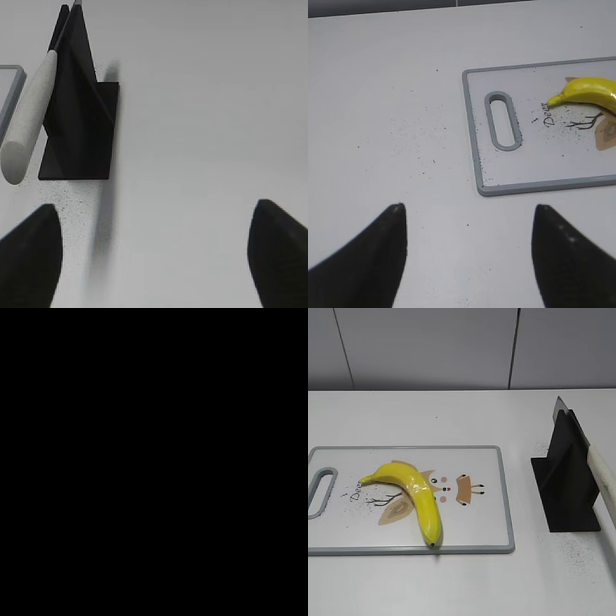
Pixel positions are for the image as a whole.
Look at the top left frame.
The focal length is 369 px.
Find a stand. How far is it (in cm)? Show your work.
Pixel: (80, 115)
Opposite edges: (74, 179), (87, 36)
Apparent size = √((87 − 74)² + (179 − 36)²) = 144 px
True size ≈ 16.8 cm
Distance = focal length × true size / apparent size = 369 × 16.8 / 144 = 43.0 cm
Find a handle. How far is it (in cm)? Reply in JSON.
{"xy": [29, 122], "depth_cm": 26.7}
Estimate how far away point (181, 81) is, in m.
0.50
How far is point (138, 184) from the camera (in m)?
0.40
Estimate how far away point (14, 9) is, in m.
0.61
